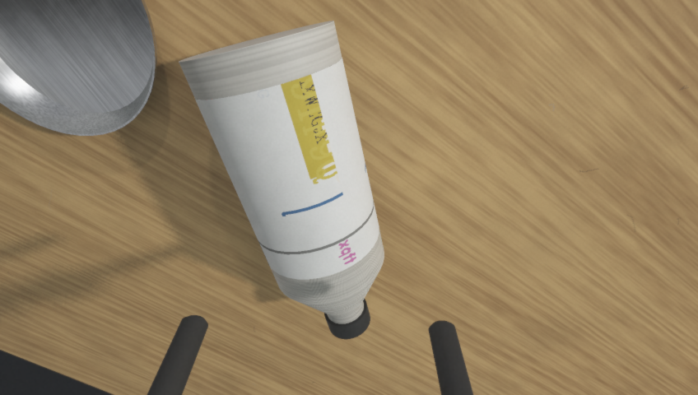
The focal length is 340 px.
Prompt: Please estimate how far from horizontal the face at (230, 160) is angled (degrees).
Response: 36 degrees

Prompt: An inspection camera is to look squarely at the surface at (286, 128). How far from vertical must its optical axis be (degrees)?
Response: 20 degrees

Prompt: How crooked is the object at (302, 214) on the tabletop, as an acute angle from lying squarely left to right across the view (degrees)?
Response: 77 degrees

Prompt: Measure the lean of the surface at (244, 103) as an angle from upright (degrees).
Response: 89 degrees

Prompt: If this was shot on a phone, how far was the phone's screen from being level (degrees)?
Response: 31 degrees

